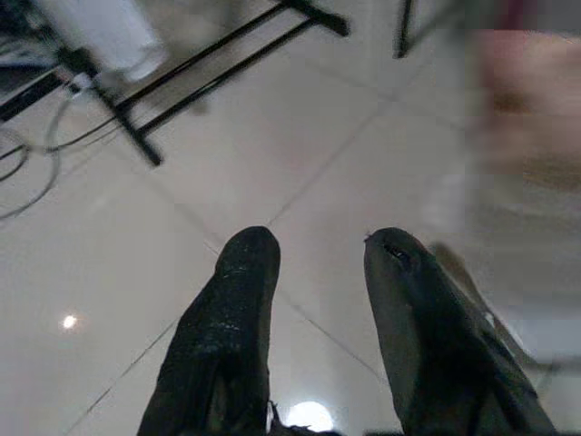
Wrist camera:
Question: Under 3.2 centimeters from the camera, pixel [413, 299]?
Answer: No

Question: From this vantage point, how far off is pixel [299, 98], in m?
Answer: Depth: 0.947 meters.

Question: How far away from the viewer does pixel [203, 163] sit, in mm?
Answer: 880 millimeters or so.

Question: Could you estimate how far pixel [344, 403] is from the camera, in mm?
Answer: I'd estimate 603 millimeters.

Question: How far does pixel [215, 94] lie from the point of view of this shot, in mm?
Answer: Maybe 984 millimeters.

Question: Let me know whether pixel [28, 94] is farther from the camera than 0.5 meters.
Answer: Yes

